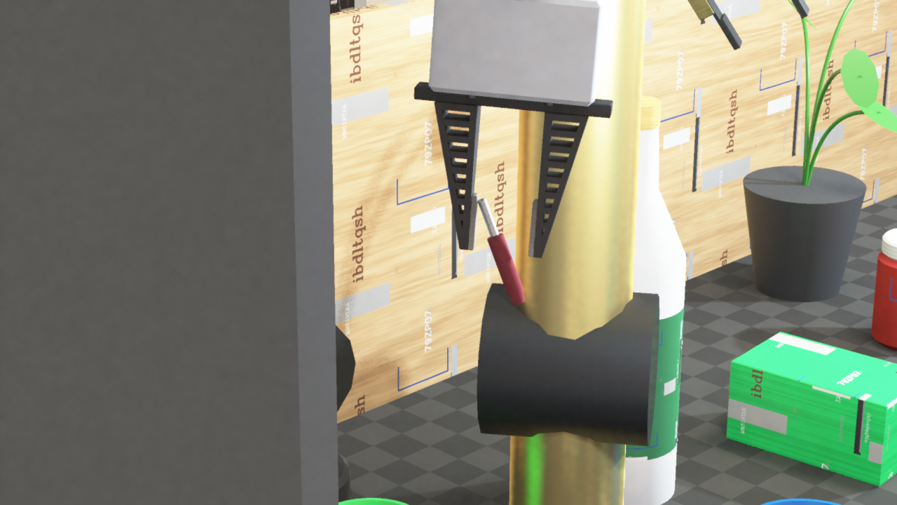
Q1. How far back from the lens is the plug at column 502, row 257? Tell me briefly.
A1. Somewhere near 0.85 m.

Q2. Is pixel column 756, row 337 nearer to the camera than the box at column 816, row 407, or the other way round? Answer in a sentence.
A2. The box at column 816, row 407 is the nearer one.

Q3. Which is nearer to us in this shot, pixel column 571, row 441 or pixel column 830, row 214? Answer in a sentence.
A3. The nearer one is pixel column 571, row 441.

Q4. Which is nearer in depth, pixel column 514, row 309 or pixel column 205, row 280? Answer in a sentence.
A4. That's pixel column 205, row 280.

